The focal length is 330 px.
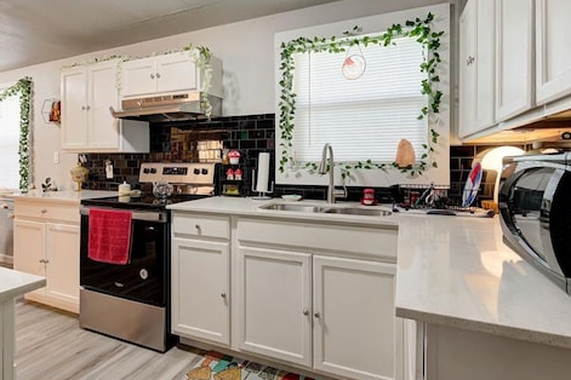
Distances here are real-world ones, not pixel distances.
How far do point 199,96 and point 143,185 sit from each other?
44.9 inches

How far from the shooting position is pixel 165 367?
2104mm

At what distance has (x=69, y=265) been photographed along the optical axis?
2.66 metres

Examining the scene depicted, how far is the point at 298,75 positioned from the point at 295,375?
2015 mm

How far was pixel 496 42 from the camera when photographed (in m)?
1.34

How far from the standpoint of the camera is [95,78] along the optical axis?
9.41 ft

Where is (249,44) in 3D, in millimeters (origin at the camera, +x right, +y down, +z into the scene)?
(-306, -1210, 2654)

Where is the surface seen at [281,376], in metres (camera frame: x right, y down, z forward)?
(-0.03, 1.09, 2.06)

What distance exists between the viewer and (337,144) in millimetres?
2441

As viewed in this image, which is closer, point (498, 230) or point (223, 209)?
point (498, 230)

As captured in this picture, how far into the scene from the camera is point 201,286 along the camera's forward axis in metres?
2.17

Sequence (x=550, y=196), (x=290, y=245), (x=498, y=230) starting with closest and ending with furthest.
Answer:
(x=550, y=196)
(x=498, y=230)
(x=290, y=245)

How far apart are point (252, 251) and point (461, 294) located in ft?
4.43

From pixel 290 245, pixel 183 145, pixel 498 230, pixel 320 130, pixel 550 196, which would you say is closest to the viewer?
pixel 550 196

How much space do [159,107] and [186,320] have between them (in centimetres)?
158

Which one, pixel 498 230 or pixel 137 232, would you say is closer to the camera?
pixel 498 230

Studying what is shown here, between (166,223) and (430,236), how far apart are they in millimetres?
1597

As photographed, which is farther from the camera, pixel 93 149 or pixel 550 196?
pixel 93 149

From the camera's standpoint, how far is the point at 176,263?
222cm

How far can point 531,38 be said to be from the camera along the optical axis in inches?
40.3

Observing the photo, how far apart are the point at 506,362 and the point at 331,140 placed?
6.10 ft

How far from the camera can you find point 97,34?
112 inches

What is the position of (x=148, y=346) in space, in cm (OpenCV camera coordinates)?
(-93, 105, 229)
